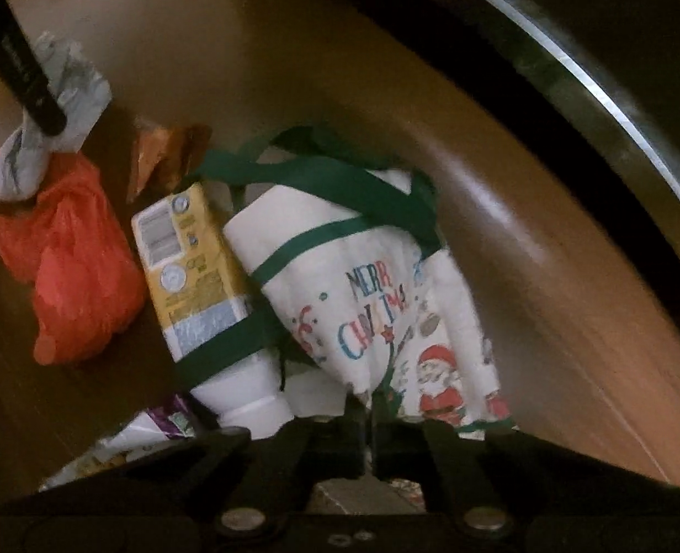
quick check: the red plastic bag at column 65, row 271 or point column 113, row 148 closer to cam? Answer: red plastic bag at column 65, row 271
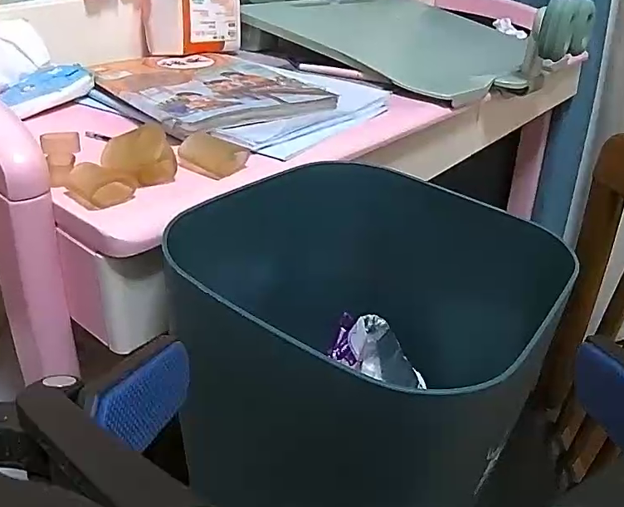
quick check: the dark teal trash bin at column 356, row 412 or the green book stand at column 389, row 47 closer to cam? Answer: dark teal trash bin
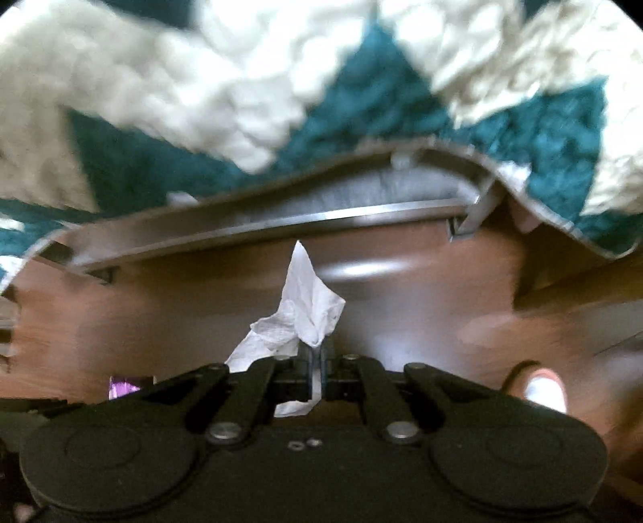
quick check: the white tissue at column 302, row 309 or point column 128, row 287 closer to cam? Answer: white tissue at column 302, row 309
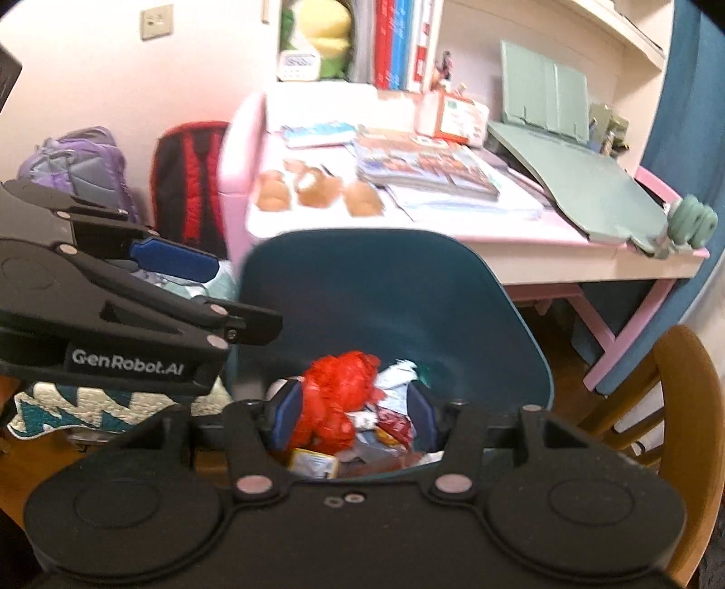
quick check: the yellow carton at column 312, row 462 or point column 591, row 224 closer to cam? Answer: yellow carton at column 312, row 462
